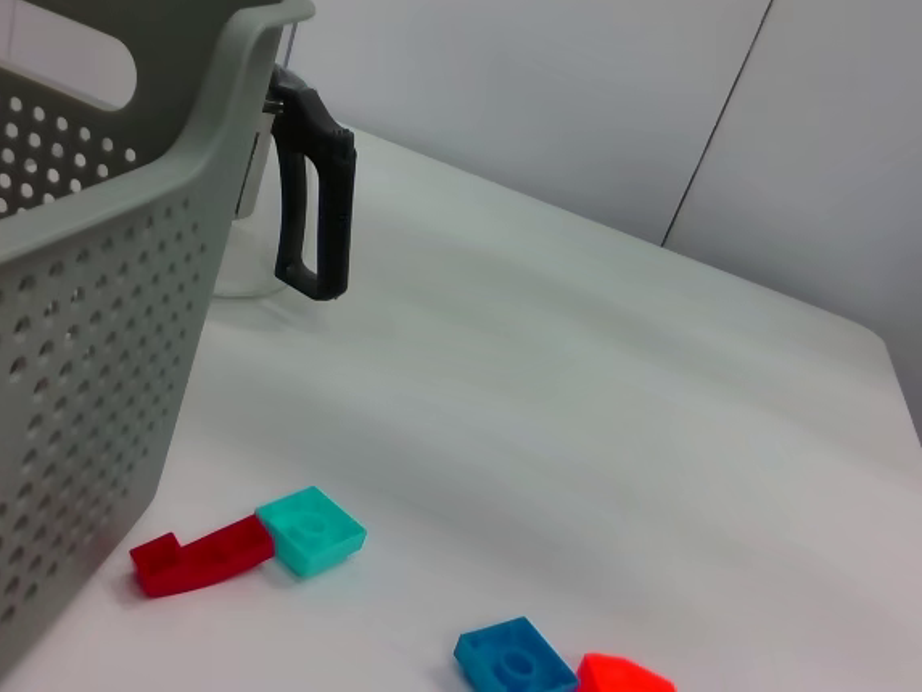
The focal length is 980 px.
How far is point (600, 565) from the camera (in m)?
0.43
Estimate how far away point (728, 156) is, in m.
0.84
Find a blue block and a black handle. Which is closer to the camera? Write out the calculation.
Blue block: at (506, 659), depth ≈ 34.3 cm
Black handle: at (304, 132), depth ≈ 49.4 cm
Depths: 34.3 < 49.4
Closer: blue block
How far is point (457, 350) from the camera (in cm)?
56.9
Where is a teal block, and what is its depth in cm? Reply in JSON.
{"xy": [316, 535], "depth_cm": 37.0}
